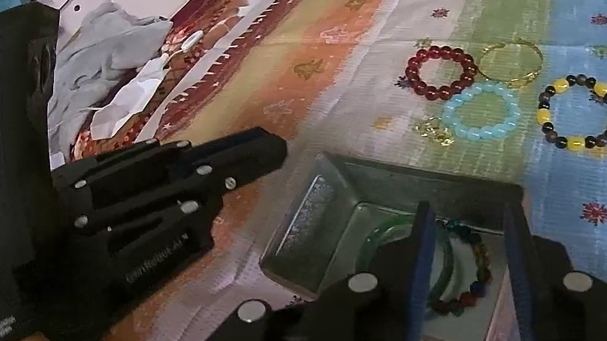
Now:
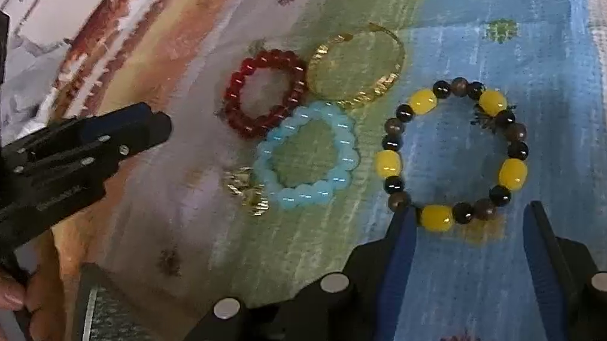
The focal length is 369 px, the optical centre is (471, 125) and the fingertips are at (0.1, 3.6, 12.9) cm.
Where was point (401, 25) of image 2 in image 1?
[537, 42]
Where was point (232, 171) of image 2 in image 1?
[419, 119]
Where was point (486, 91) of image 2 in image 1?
[597, 82]
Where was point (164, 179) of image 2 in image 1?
[350, 124]
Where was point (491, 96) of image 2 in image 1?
[600, 86]
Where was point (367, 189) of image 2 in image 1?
[529, 131]
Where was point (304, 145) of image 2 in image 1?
[480, 105]
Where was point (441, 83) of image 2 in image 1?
[571, 76]
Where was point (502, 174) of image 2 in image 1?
out of view
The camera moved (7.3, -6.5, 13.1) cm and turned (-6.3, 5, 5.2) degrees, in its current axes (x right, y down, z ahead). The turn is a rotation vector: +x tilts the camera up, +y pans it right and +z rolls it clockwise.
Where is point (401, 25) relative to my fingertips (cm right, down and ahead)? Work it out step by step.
In image 1: (537, 42)
Lens distortion: small
Corrected for the turn = (537, 42) rotated by (6.3, -5, -5.2) degrees = (496, -5)
Parallax in x = 496 - 401 = 95 px
Pixels from centre = 496 - 471 = 25 px
Depth = (focal length × move right - pixels from centre × move ahead) / parallax = (369 × 7.3 - 25 × 13.1) / 95 = (2693.7 - 327.5) / 95 = 2366.2 / 95 = 24.9 cm
Right of the camera ≈ -4.9 cm
Down from the camera ≈ -7.0 cm
From the fingertips = (right, down, depth) - fingertips = (-4.9, -7.0, 24.9) - (0.1, 3.6, 12.9) = (-5.0, -10.6, 12.0) cm
If I closed now, would that point be between the fingertips? no
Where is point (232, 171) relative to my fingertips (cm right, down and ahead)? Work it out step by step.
In image 1: (419, 119)
Lens distortion: too large to triangulate
Depth ≈ 19.4 cm
Right of the camera ≈ -15.0 cm
Down from the camera ≈ 2.9 cm
From the fingertips = (right, down, depth) - fingertips = (-15.0, 2.9, 19.4) - (0.1, 3.6, 12.9) = (-15.1, -0.7, 6.5) cm
If I closed now, would that point be between the fingertips? no
